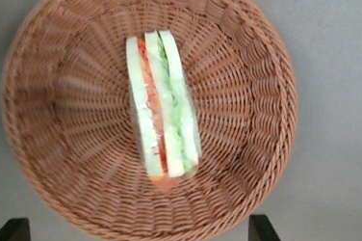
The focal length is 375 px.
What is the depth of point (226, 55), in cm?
39.2
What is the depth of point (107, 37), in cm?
39.3
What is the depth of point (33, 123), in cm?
39.1
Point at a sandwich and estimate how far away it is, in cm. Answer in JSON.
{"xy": [161, 106], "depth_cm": 32.4}
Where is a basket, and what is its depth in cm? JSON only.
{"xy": [63, 150], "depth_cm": 41.9}
